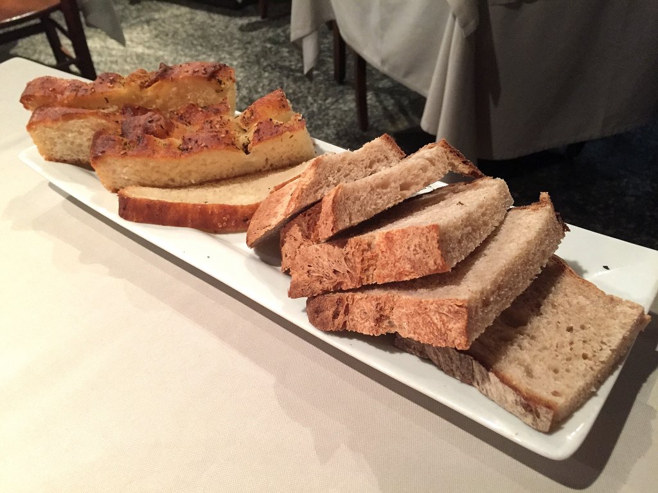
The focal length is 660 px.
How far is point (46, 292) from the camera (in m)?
0.328
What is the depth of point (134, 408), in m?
0.286
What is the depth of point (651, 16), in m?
0.422
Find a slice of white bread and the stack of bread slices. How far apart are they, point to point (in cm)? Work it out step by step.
Slice of white bread: pixel (452, 290), depth: about 27.1 cm
Stack of bread slices: pixel (447, 273), depth: about 28.4 cm
Gap across the image: about 0.6 cm
Depth gap = 28.4 - 27.1 = 1.3 cm
Distance = sqrt(gap across the image^2 + depth gap^2) = sqrt(0.6^2 + 1.3^2) = 1.4 cm
